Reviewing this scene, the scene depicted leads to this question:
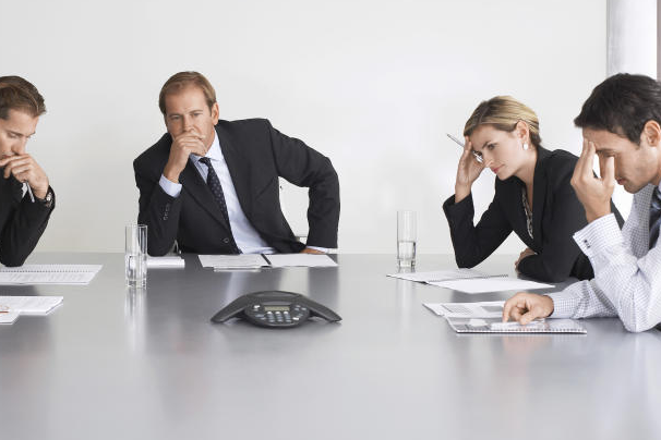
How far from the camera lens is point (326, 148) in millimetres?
4239

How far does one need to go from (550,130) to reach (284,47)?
1.27 metres

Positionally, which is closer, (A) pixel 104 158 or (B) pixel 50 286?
(B) pixel 50 286

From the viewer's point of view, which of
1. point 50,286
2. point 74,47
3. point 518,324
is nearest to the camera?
point 518,324

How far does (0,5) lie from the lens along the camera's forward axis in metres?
4.10

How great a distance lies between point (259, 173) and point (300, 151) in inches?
8.4

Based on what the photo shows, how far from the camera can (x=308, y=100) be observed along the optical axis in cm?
423

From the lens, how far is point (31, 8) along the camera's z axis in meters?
4.11

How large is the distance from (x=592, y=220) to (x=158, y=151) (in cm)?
173

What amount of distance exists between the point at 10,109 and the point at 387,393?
1.87 metres

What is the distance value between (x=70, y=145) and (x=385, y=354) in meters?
2.94

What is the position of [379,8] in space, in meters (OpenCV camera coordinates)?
(0.22, -0.97, 4.24)

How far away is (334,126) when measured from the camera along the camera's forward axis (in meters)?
4.24

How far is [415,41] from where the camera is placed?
4259mm

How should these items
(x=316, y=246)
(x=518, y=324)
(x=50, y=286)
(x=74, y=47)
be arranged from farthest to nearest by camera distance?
(x=74, y=47) → (x=316, y=246) → (x=50, y=286) → (x=518, y=324)

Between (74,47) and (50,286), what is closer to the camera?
(50,286)

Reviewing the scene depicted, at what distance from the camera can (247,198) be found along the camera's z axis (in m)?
3.37

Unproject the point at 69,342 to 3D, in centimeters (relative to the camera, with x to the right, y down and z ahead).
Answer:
(-46, 22, 161)

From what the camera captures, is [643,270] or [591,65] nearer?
[643,270]

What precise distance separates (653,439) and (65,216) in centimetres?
346

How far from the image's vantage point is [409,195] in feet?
14.0

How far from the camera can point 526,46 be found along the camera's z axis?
429 cm

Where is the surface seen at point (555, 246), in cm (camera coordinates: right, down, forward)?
(60, 7, 253)
